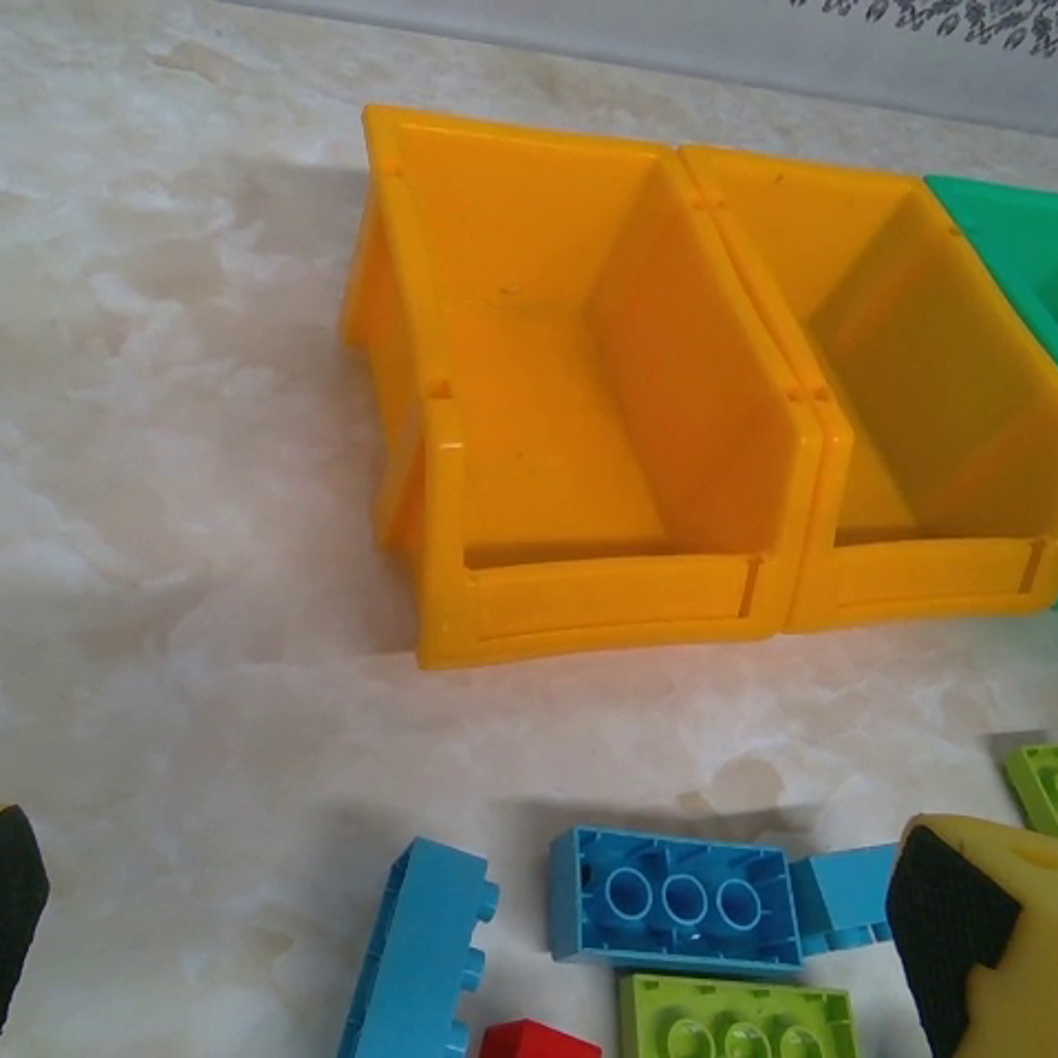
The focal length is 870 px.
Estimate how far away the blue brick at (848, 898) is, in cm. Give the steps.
True span ~ 2.4 cm
Edges: (841, 851), (857, 946)
Apparent span = sqrt((857 - 841)**2 + (946 - 851)**2) = 96 px
Distance from the camera = focal length * true span / apparent span = 870 * 2.4 / 96 = 21.8 cm
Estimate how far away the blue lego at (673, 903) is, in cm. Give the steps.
True span ~ 6.7 cm
Edges: (550, 891), (794, 916)
Apparent span = sqrt((794 - 550)**2 + (916 - 891)**2) = 245 px
Distance from the camera = focal length * true span / apparent span = 870 * 6.7 / 245 = 23.8 cm
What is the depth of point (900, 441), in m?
0.369
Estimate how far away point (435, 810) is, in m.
0.247
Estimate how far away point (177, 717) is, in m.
0.242
